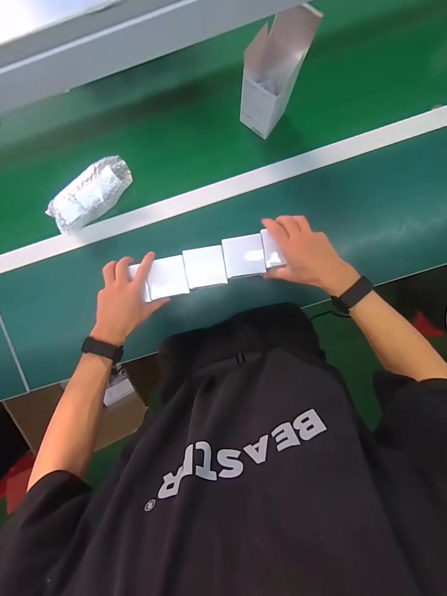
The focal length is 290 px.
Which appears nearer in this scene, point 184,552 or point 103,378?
point 184,552

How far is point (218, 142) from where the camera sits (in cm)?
74.3

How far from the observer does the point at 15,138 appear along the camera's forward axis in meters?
0.710

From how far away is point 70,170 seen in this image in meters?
0.817

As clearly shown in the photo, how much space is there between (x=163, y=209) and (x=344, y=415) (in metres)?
0.592

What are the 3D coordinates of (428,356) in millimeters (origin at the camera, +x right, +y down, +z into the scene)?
(258, 74, 362)

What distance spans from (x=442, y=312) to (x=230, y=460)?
2.937 ft

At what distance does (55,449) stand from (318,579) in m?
0.353

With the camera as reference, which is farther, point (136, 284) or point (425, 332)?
point (425, 332)

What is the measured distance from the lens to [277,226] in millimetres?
496

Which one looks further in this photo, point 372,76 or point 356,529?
point 372,76

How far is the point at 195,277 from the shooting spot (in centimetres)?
51.9

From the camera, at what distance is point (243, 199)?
77.0 cm

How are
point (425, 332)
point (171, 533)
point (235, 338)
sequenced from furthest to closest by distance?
point (425, 332) → point (235, 338) → point (171, 533)

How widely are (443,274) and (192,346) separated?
0.787m

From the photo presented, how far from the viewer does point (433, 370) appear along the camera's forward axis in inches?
13.98

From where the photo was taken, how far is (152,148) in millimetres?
745

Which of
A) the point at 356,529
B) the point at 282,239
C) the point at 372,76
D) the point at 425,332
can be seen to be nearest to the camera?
the point at 356,529

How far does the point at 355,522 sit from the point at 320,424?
8.6 cm

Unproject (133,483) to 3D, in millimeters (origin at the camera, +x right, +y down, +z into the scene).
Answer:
(-85, 175, 271)

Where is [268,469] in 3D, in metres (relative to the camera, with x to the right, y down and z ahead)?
(0.039, 0.149, 0.249)

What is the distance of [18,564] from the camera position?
246mm

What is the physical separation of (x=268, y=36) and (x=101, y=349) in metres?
0.582
